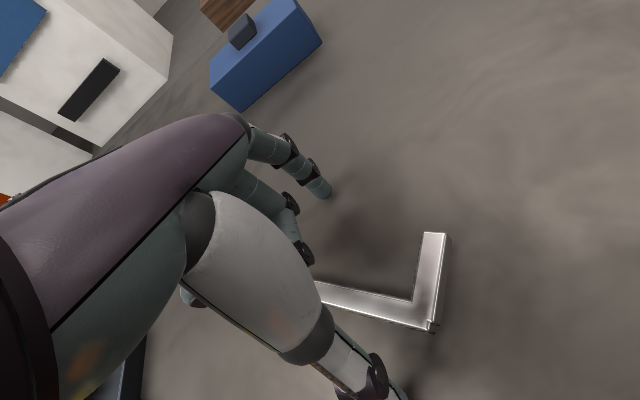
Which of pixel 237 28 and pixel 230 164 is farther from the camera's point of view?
pixel 237 28

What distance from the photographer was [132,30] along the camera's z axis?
3.61 metres

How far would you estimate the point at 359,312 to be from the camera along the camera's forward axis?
0.17 m

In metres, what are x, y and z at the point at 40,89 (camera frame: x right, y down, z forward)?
(-3.005, -1.188, 3.417)

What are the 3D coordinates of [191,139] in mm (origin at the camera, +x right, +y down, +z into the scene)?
(-38, -18, 94)

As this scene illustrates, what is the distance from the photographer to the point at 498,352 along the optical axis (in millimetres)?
135

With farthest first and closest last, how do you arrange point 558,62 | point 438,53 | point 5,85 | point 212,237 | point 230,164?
1. point 5,85
2. point 438,53
3. point 558,62
4. point 230,164
5. point 212,237

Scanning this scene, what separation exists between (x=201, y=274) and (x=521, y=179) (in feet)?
0.51

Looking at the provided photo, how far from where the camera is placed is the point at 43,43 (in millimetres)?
3115

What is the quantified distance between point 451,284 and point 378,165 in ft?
0.30

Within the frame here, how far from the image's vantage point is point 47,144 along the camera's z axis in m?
3.76

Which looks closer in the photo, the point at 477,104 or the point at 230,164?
the point at 230,164

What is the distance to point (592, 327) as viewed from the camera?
12.1 cm

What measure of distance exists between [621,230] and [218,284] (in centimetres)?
15.6

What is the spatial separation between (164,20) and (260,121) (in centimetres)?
622.2

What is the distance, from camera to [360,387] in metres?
0.12

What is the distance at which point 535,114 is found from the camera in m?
0.17

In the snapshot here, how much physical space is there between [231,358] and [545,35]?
11.13 inches

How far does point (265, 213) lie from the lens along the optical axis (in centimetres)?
17.0

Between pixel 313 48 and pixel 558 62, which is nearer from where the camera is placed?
pixel 558 62

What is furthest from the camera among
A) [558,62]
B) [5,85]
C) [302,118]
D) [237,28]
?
[5,85]

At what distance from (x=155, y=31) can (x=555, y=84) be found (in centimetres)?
492.7

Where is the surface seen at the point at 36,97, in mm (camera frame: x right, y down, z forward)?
(-3092, -1118, 3467)
